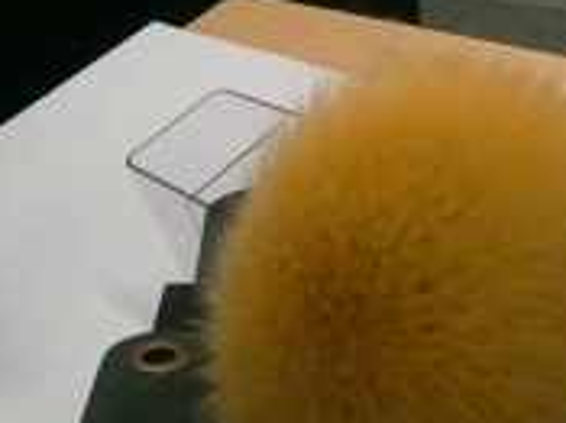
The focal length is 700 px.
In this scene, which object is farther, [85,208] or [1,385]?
[85,208]

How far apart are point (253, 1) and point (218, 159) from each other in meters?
0.387

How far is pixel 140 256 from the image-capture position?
0.413 meters

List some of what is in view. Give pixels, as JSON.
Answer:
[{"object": "fuzzy orange pom-pom", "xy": [422, 298]}]

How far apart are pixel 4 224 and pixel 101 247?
0.088 m

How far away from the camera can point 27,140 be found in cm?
54.2

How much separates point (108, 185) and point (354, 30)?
0.827 feet

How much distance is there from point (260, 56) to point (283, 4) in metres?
0.124

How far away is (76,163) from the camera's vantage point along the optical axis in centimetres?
50.4

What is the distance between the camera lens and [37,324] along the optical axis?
391 mm

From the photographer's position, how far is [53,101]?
1.904ft

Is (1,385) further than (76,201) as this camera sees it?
No

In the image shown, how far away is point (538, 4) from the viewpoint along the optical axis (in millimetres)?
1783

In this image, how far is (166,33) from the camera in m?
0.624

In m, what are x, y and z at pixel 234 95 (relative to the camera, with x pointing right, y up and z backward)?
(-0.022, 0.054, -0.323)

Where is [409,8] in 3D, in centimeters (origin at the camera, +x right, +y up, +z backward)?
(27.8, 45.1, -156.3)

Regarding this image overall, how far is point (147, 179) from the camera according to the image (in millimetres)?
296
